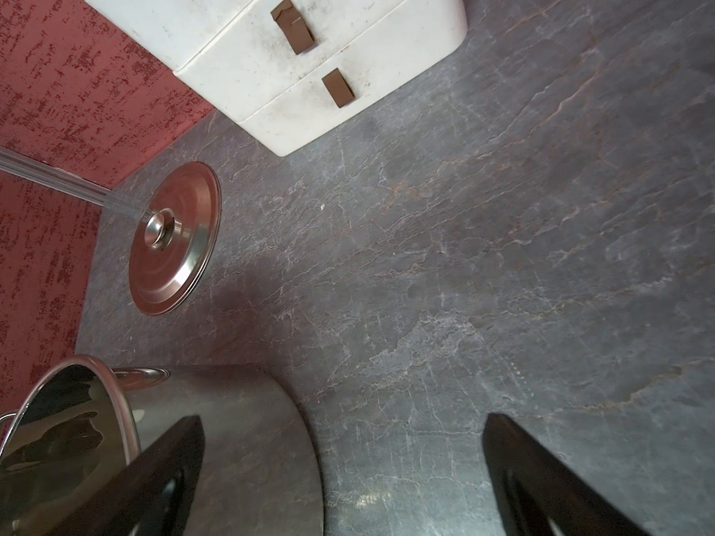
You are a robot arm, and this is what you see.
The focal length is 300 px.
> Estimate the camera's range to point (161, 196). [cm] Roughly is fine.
Roughly 55 cm
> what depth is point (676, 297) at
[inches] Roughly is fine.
Roughly 8 in
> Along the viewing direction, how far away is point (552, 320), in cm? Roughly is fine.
Roughly 23 cm
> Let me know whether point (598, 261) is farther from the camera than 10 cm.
Yes
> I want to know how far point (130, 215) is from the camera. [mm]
Roughly 625 mm
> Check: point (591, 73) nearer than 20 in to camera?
Yes
